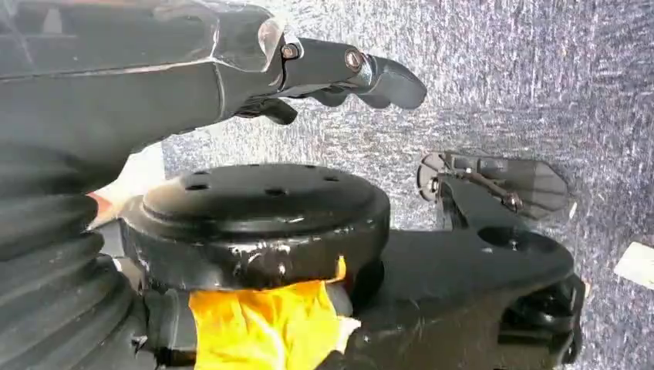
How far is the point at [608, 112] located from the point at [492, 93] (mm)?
Estimated: 120 millimeters.
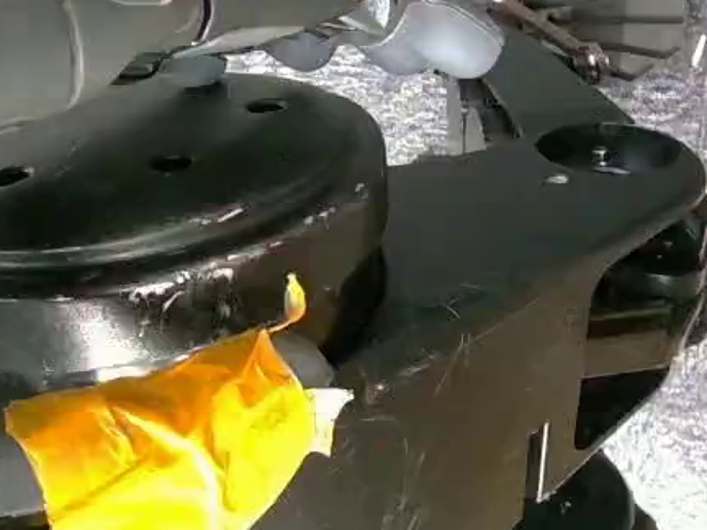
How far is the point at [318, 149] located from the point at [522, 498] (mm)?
Estimated: 141 millimeters.
